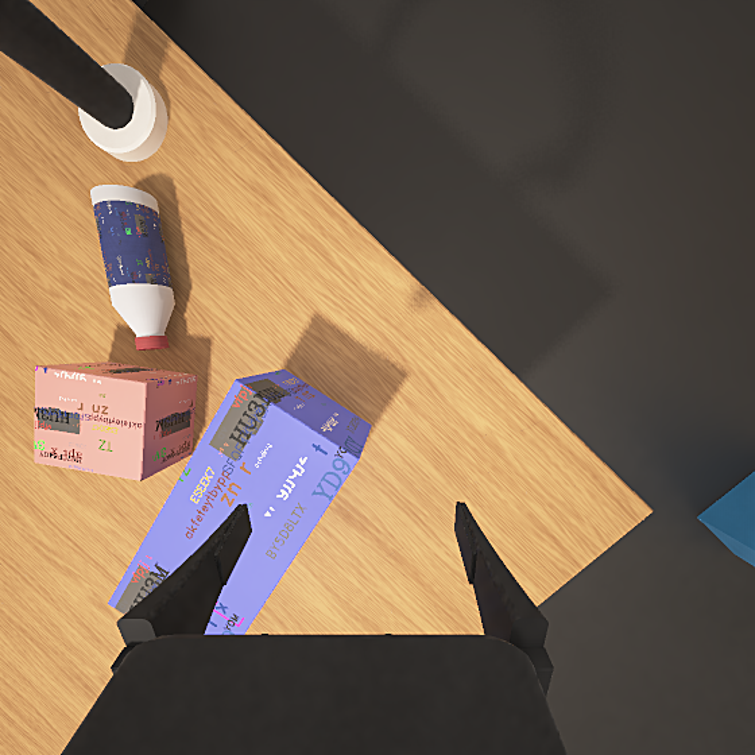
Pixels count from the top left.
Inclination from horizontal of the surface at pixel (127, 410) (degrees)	0
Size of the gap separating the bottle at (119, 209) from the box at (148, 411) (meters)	0.024
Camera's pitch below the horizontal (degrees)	83
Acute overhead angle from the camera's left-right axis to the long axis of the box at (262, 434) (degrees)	58
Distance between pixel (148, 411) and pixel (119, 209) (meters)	0.205
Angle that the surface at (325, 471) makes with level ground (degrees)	0
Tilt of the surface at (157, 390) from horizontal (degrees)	90
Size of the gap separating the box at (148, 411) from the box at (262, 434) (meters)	0.045
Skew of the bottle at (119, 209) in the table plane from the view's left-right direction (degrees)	83
